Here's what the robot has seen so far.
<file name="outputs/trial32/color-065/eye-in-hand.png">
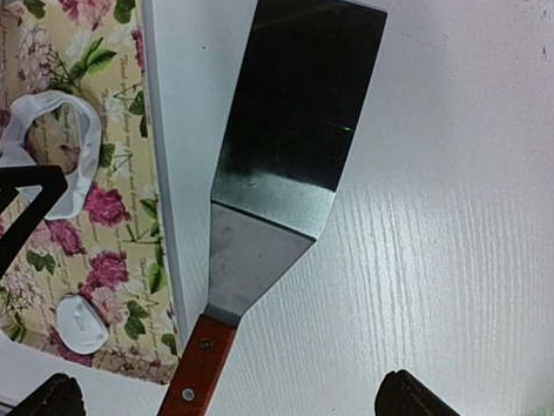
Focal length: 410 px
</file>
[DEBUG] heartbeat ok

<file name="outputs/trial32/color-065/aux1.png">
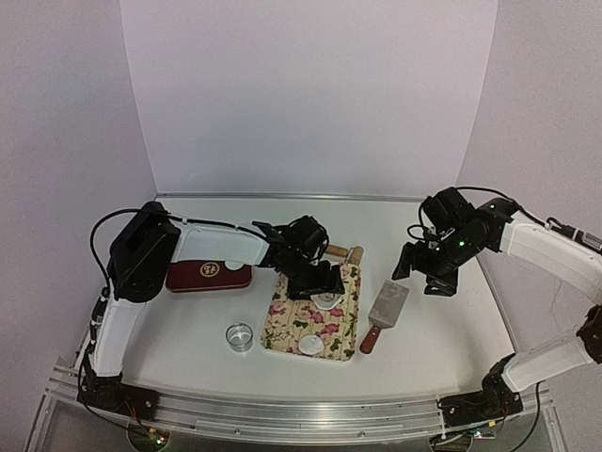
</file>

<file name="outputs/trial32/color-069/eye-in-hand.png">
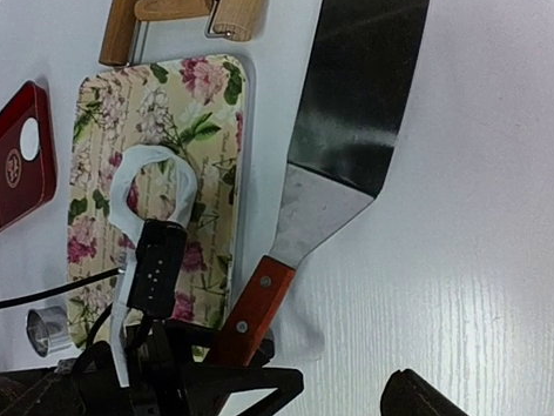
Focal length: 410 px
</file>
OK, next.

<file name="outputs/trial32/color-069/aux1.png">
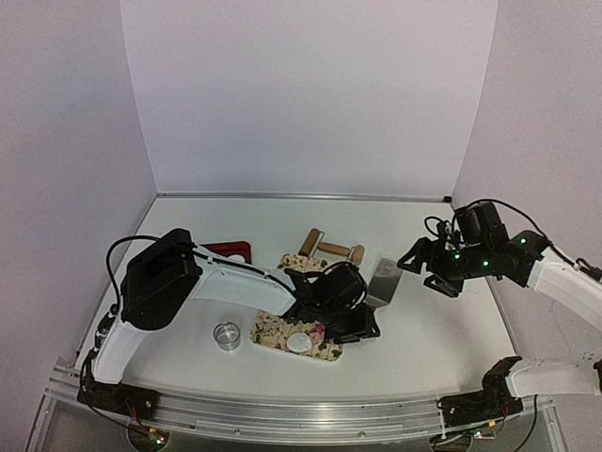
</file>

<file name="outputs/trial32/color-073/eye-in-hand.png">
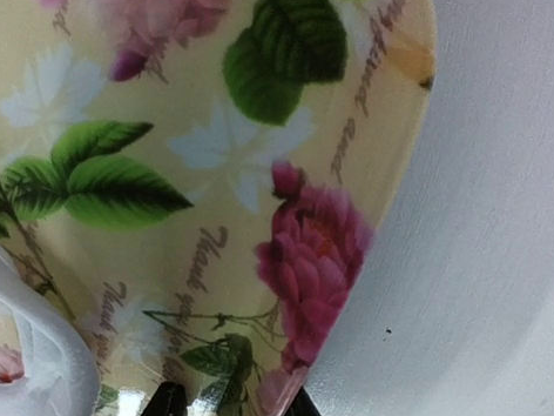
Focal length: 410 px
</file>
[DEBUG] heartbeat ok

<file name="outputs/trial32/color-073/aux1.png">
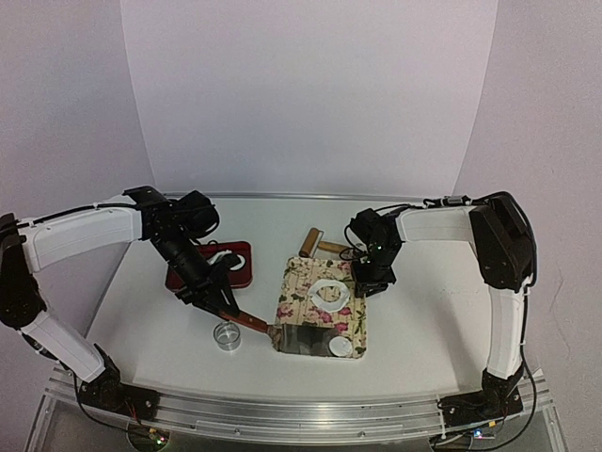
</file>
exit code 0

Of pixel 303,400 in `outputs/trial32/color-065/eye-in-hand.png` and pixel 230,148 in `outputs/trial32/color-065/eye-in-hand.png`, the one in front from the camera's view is pixel 230,148 in `outputs/trial32/color-065/eye-in-hand.png`.
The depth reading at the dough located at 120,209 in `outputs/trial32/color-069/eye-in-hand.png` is 0.342 meters.
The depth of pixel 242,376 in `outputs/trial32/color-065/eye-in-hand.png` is 0.276 meters.
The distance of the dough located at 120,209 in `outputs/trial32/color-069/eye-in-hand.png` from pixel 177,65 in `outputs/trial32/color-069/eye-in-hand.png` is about 0.137 meters.
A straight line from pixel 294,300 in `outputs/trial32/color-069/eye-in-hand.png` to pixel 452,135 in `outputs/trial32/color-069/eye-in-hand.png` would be 0.150 meters long.
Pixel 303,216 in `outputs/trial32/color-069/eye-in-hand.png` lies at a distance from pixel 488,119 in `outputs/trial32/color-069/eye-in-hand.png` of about 0.133 meters.
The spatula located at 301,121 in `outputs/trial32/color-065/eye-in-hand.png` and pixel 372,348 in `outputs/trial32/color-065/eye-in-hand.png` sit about 0.148 meters from each other.
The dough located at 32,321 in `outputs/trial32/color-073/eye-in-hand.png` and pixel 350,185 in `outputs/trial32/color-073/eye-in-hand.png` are 0.074 meters apart.
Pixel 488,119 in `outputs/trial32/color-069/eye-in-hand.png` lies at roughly 0.211 meters from the camera.
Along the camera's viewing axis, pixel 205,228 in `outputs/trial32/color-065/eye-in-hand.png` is 0.249 meters out.
